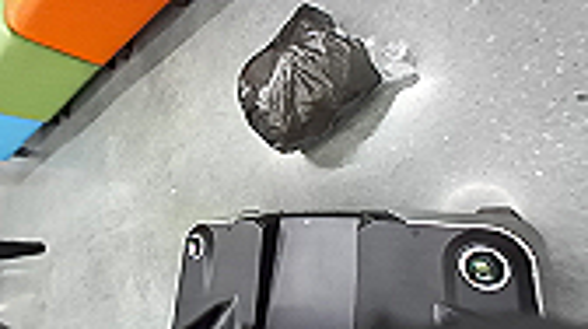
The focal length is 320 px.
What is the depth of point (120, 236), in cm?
135.7
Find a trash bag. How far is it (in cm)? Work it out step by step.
Location: (306, 89)
Opposite edges: (270, 47), (339, 117)
Apparent span = √((339 - 270)² + (117 - 47)²) = 98 px
Actual span ≈ 22.7 cm
Depth = focal length × actual span / apparent span = 320 × 22.7 / 98 = 74.1 cm
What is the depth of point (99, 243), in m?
1.441
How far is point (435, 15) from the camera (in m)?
0.769
